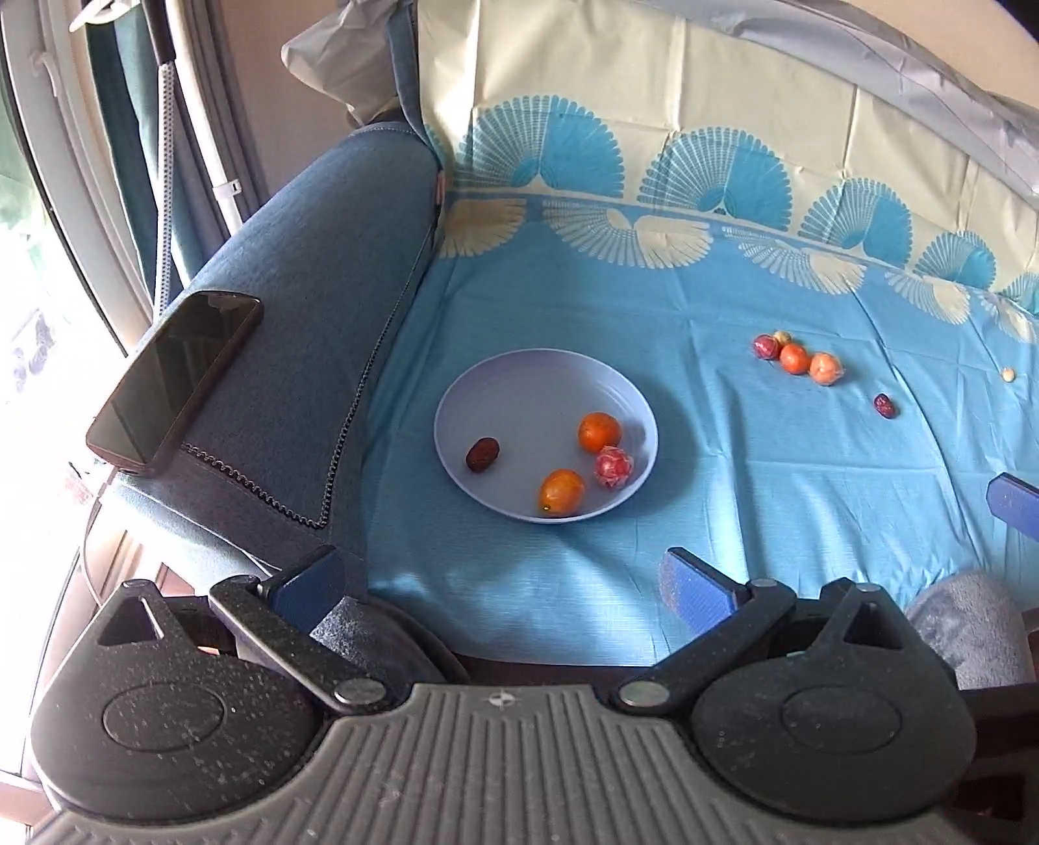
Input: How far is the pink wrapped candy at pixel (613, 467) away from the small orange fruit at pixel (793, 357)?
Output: approximately 28.5 centimeters
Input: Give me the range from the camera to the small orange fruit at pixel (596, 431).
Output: approximately 40.8 centimeters
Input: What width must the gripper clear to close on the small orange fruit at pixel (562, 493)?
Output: approximately 3.4 centimeters
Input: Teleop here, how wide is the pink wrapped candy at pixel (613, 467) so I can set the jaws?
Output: approximately 3.2 centimeters
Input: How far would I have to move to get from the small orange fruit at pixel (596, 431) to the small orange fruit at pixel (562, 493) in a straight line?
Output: approximately 7.1 centimeters
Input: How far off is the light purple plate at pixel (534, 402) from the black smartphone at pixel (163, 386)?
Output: approximately 32.0 centimeters
